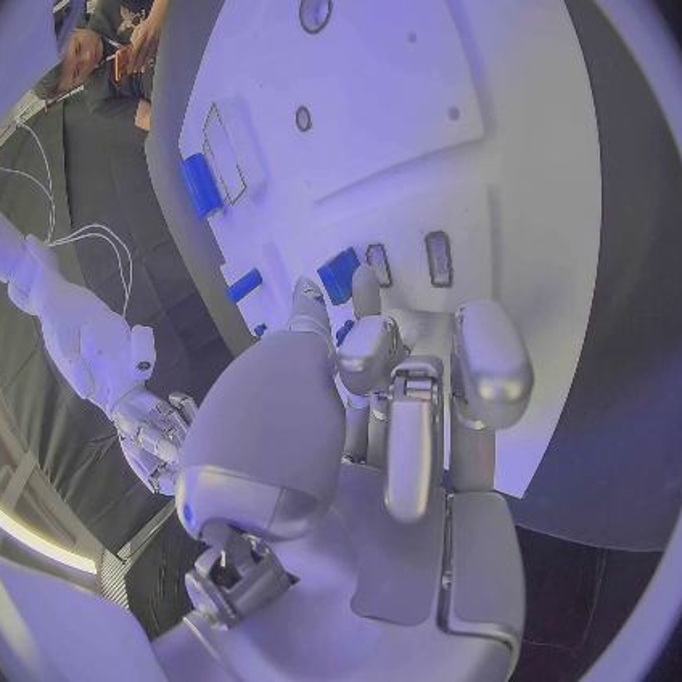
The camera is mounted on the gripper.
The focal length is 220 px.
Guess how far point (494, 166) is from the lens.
2.6 in
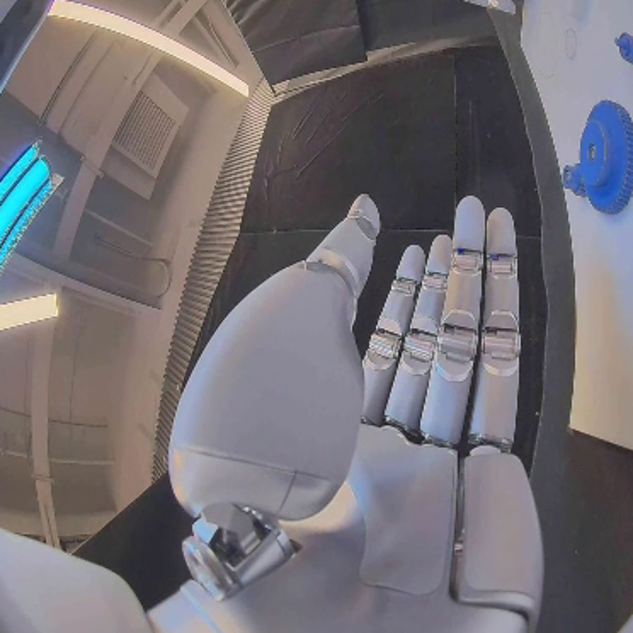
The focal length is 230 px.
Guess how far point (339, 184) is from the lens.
32.9 in
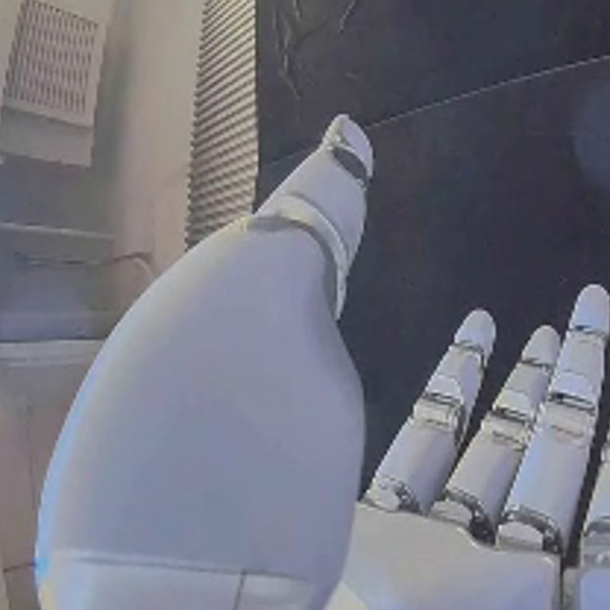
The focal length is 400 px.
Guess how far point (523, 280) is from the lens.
22.4 in
